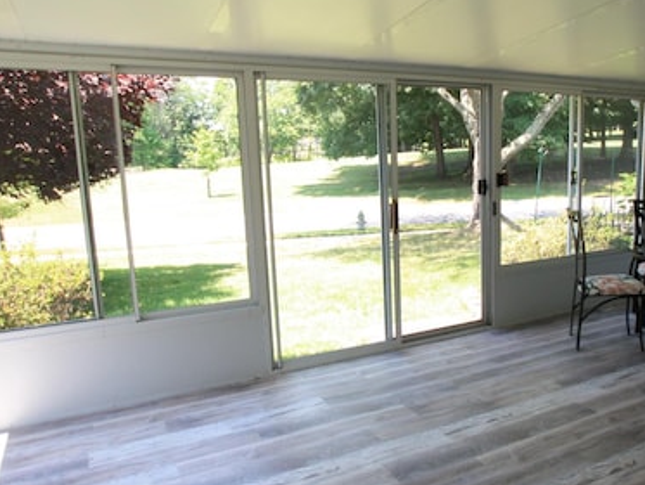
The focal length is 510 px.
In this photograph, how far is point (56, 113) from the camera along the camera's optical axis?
3128mm

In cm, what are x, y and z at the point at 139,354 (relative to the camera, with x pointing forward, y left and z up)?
(331, 108, -68)

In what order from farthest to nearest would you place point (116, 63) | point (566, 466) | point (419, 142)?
point (419, 142) > point (116, 63) > point (566, 466)

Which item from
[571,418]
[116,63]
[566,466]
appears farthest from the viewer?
[116,63]

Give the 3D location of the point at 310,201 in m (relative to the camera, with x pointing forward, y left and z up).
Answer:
(3.58, 0.06, 0.28)

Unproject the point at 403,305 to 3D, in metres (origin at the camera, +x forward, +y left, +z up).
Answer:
(4.02, -0.67, -0.51)

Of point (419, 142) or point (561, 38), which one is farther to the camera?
point (419, 142)

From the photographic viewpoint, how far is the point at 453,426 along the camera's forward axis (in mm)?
2600

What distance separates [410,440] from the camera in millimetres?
2522

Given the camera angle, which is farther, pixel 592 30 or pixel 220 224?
pixel 220 224

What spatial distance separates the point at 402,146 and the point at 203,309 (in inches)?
70.8

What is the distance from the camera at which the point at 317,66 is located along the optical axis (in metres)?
3.42

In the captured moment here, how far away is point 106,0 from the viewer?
2.30 m

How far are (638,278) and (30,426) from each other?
4.26 m

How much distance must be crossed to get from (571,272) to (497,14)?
2746 mm

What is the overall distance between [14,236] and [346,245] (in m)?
1.94

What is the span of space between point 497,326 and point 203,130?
2737 millimetres

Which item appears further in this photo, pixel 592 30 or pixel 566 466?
pixel 592 30

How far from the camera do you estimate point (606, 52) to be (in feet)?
10.7

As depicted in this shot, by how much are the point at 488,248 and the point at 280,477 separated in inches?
100

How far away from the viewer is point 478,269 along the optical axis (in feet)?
13.7

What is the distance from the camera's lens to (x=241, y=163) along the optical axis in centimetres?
339

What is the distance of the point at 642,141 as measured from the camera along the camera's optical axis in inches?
179
